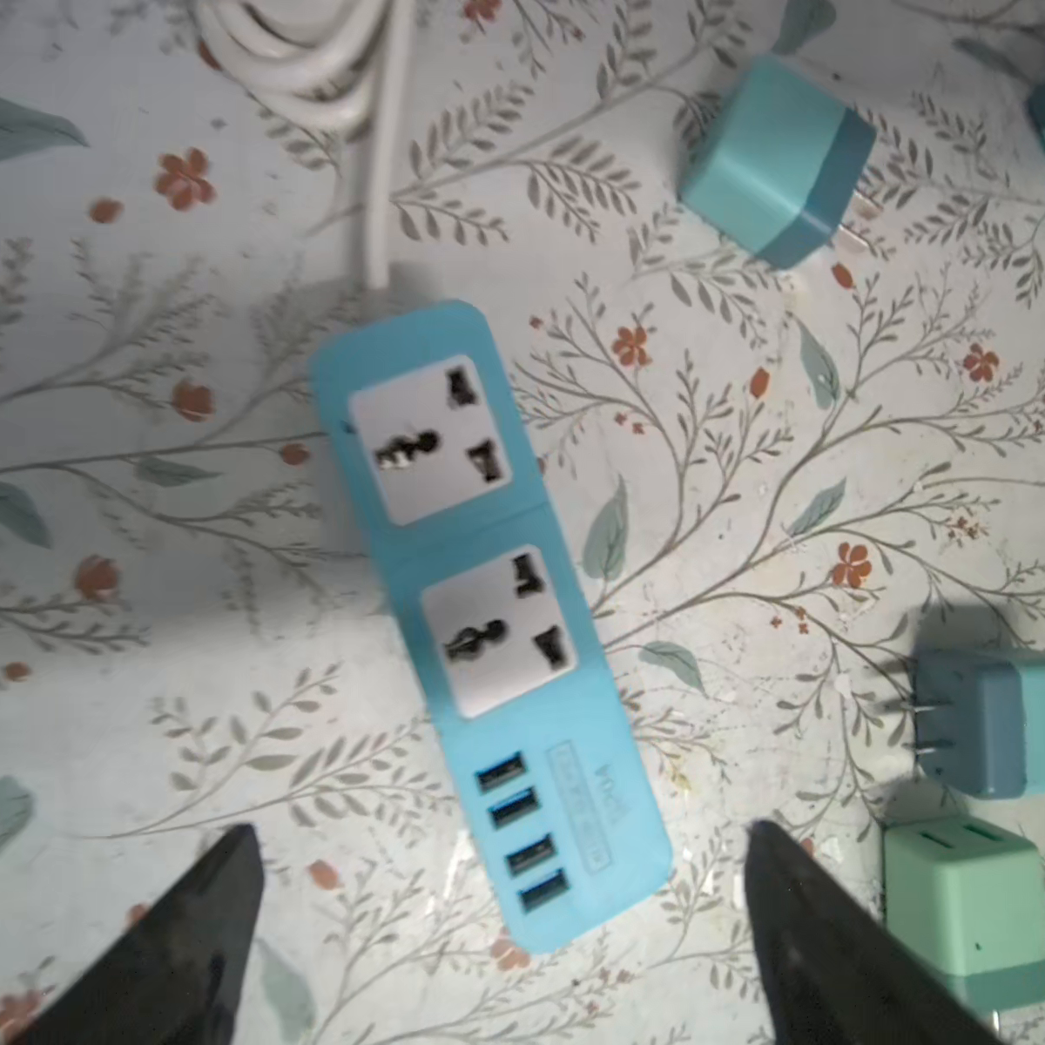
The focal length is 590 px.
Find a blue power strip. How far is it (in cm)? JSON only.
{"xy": [416, 407], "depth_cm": 15.1}
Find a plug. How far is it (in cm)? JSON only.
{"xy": [492, 611], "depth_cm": 15.3}
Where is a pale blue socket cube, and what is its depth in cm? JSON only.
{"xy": [1002, 727], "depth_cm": 18.4}
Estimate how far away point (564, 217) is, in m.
0.19
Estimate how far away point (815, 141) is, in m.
0.18
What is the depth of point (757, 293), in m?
0.20
